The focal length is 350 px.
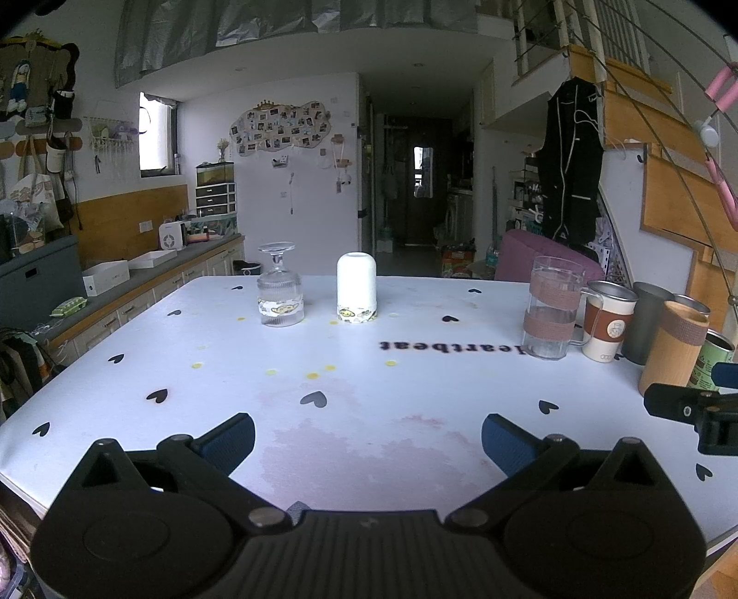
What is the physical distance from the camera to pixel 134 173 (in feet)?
6.341

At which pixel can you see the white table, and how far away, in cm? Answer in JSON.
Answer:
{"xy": [414, 383], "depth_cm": 36.9}

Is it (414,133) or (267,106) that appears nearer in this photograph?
(267,106)

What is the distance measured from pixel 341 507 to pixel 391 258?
12.230 ft

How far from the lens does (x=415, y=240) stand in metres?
4.437

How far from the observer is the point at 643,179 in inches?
24.26

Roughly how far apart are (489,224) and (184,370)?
2674 mm

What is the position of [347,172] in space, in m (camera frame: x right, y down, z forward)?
(-0.167, -1.322, 2.564)

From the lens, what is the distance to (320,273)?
2943mm

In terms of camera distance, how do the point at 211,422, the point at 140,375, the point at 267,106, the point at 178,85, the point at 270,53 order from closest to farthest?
1. the point at 211,422
2. the point at 140,375
3. the point at 270,53
4. the point at 178,85
5. the point at 267,106

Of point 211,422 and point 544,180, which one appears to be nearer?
point 211,422

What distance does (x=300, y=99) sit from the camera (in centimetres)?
231.7

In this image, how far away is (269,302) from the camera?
0.486 m

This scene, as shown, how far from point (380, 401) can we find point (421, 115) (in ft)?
14.612

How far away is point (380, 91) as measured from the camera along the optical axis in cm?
274.5

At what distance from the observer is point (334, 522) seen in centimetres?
5.7

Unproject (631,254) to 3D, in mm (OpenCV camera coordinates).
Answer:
(735, -229, 736)

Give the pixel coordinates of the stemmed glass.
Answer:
(279,288)

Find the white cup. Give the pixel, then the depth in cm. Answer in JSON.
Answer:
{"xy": [356, 288], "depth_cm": 49.6}

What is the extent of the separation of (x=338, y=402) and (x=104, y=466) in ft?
0.900
